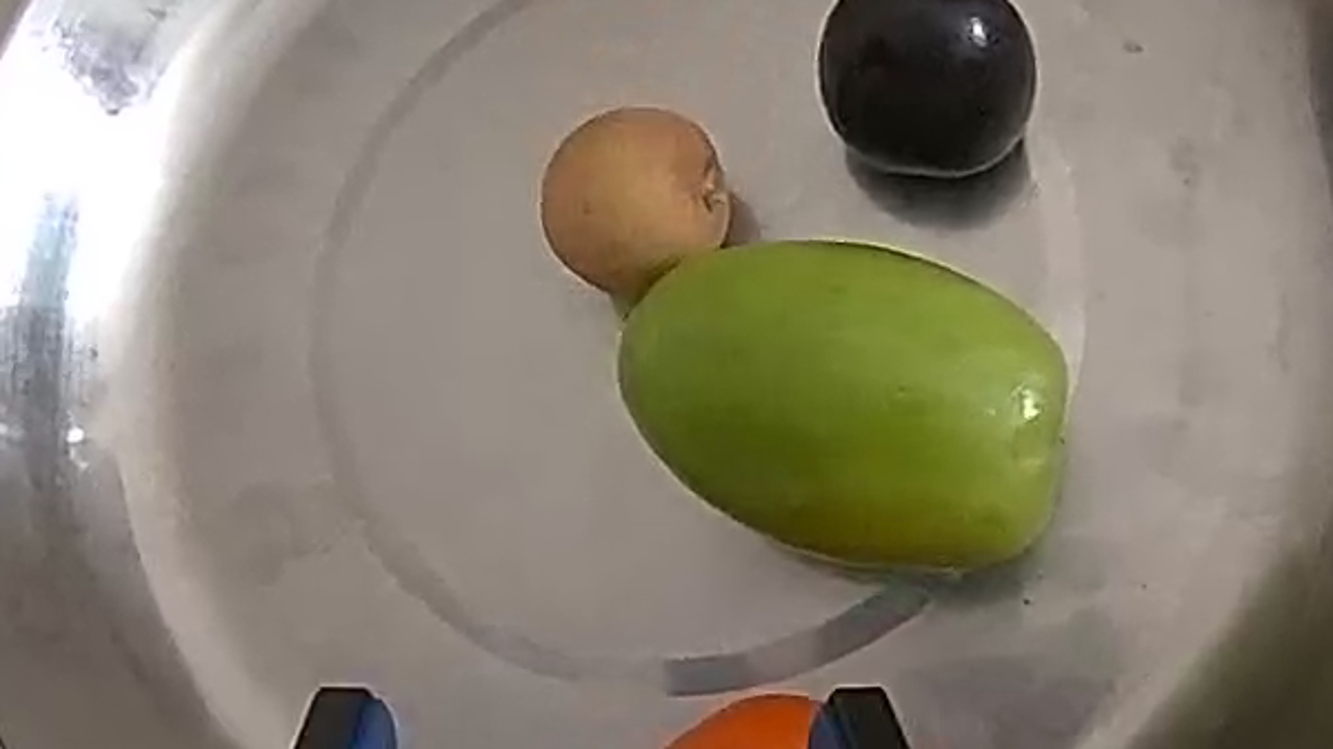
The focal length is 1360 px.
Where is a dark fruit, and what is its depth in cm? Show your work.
Position in the image: (923, 50)
Edges: (818, 73), (1036, 73)
Size in pixels = 1036 - 818 = 218 px
Physical size ≈ 2.8 cm
Distance = focal length · physical size / size in pixels = 1360 · 2.8 / 218 = 17.5 cm
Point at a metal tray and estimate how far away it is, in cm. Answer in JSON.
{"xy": [256, 381], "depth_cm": 20.5}
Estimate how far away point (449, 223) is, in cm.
20.2
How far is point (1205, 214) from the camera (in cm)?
16.6
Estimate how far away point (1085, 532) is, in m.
0.161
